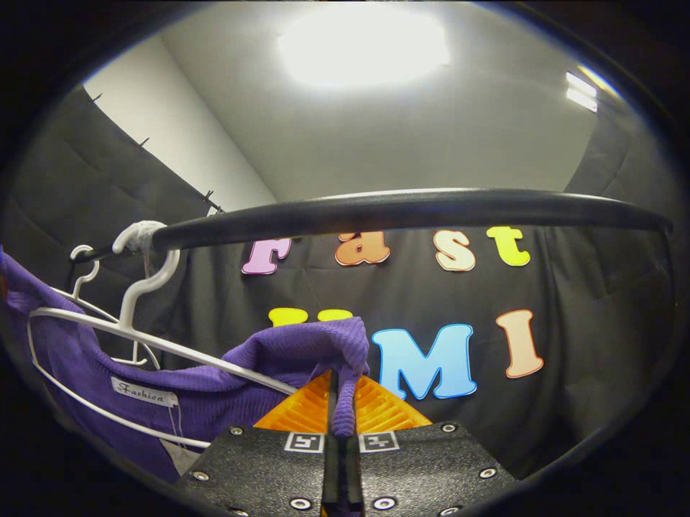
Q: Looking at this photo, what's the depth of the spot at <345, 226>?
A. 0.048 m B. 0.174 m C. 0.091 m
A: C
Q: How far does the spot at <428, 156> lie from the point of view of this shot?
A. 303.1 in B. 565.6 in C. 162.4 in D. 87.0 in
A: D
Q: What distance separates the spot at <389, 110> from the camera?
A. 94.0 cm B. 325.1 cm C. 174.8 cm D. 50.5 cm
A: C
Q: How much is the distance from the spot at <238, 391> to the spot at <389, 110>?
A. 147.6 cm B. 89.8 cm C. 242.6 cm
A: C
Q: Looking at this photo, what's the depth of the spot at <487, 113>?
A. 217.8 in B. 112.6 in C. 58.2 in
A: C
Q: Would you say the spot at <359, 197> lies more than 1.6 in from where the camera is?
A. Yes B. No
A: A
